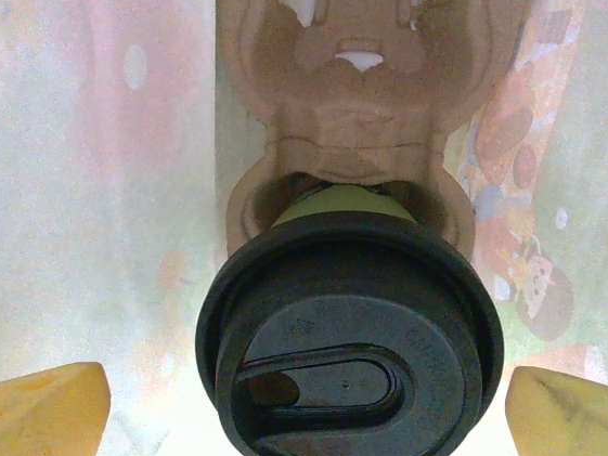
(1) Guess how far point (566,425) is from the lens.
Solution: About 75 mm
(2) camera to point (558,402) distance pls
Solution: About 78 mm
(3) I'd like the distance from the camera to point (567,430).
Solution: About 74 mm
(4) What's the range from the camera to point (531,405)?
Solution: About 86 mm
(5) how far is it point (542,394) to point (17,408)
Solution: About 96 mm
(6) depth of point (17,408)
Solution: About 71 mm
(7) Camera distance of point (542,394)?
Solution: About 82 mm
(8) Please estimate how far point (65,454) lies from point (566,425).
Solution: About 95 mm
